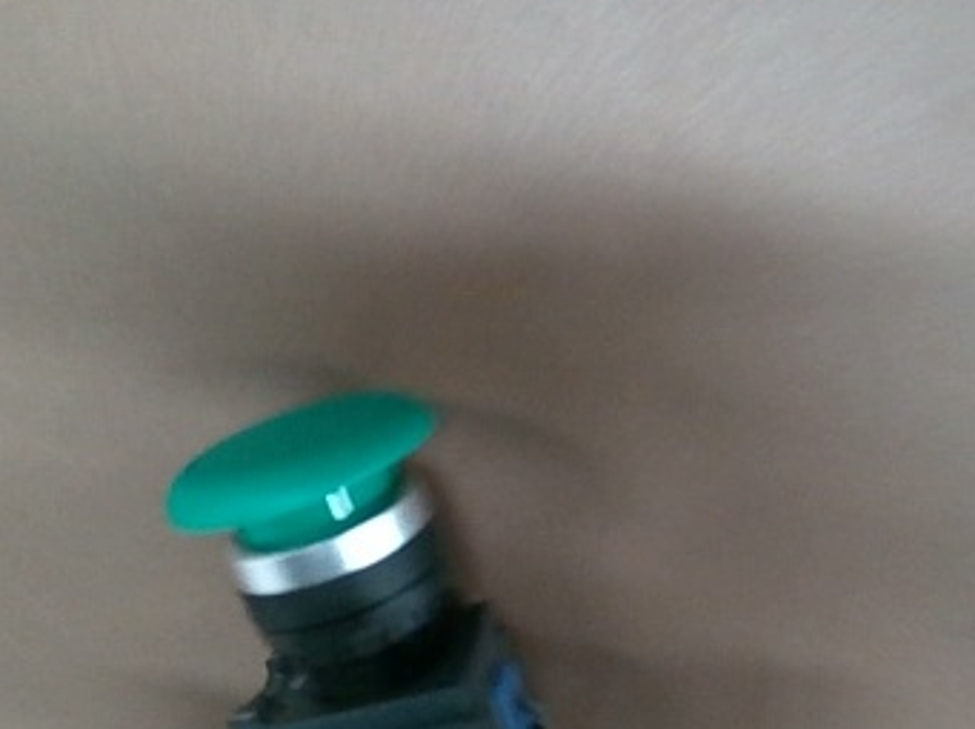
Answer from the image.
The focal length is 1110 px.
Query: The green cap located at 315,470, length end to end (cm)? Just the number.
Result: 3.8
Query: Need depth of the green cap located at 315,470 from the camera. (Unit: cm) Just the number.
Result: 14.8
